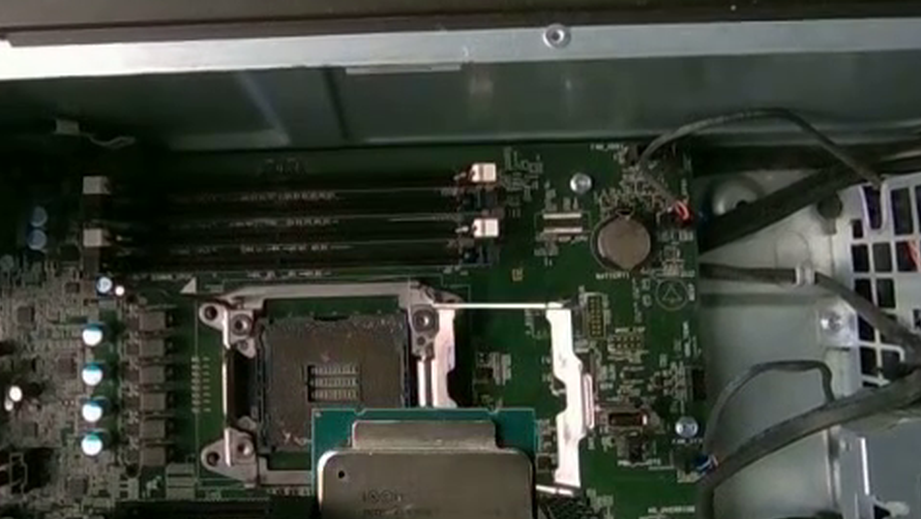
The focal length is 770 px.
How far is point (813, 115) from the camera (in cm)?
26.8
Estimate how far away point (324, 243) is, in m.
0.30
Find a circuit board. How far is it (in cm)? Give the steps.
Location: (583, 239)
Endpoints: (19, 399), (701, 363)
Apparent span = sqrt((701 - 19)^2 + (399 - 363)^2) = 683 px
Actual span ≈ 26.6 cm
Depth = focal length * actual span / apparent span = 770 * 26.6 / 683 = 30.0 cm
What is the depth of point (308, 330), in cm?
29.6
